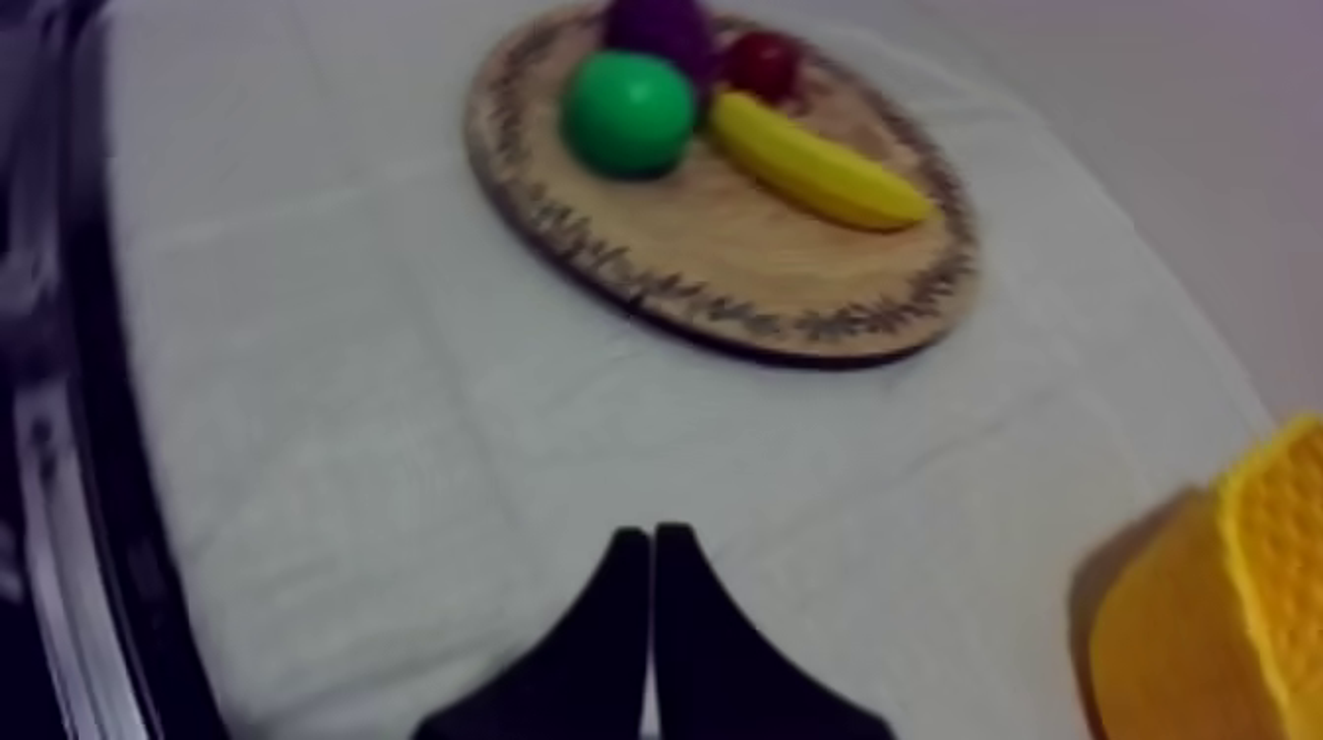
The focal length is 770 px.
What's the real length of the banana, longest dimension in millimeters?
130 mm.
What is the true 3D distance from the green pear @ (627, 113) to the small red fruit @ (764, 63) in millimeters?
126 mm.
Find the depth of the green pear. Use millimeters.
350 mm.
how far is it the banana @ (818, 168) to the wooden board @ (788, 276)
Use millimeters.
65 mm.
